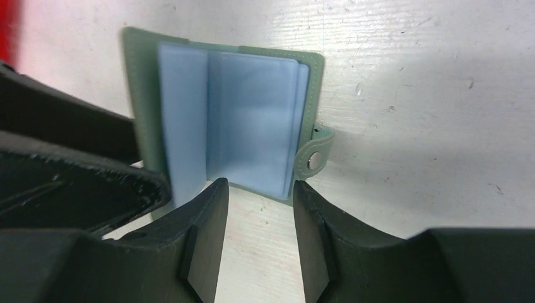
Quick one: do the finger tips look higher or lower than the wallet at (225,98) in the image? lower
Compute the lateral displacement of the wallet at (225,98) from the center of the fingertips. 2.4 cm to the left
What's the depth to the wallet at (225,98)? 19.0 cm
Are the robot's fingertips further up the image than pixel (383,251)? yes
